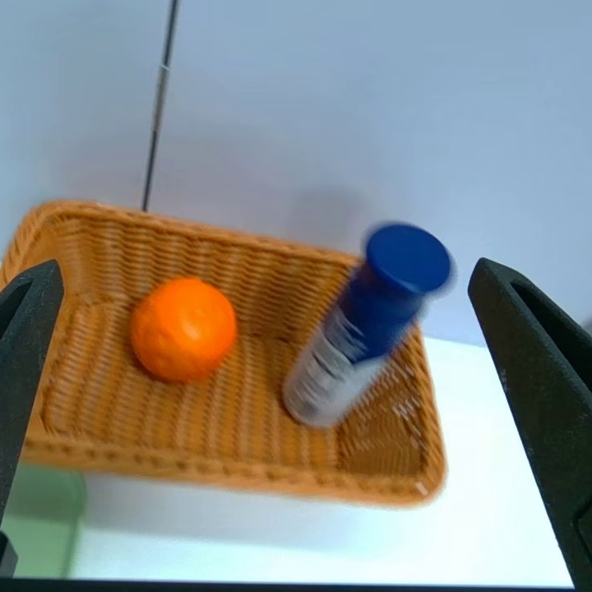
How far is the orange seen at (184,330) from me, looking through this camera?
around 0.358 m
To pick up the orange seen at (184,330), how wide is it across?
around 0.077 m
What distance is the bottle seen at (363,337) from the camera at?
around 0.308 m
